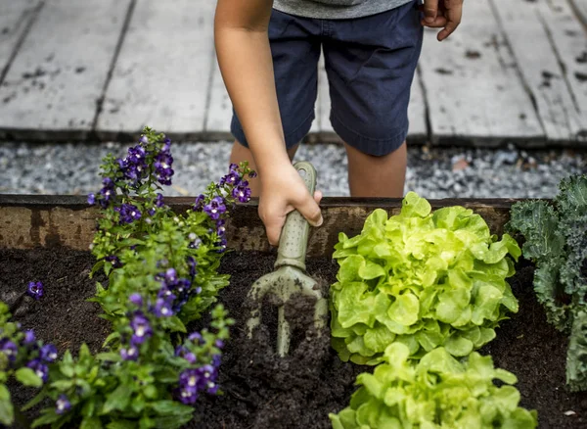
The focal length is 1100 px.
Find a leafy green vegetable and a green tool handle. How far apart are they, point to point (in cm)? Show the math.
Leafy green vegetable: pixel (421, 282), depth ≈ 130.9 cm
Green tool handle: pixel (296, 226), depth ≈ 133.3 cm
Difference in the image plane ≈ 16.1 cm
Depth difference = 133.3 - 130.9 = 2.4 cm
Straight-line distance = √(difference in the image plane² + depth difference²) = √(16.1² + 2.4²) = 16.3 cm
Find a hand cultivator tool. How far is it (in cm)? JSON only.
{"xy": [290, 271], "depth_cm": 131.7}
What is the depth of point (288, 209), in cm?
134.3
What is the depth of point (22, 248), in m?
1.52
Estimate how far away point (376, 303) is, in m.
1.31
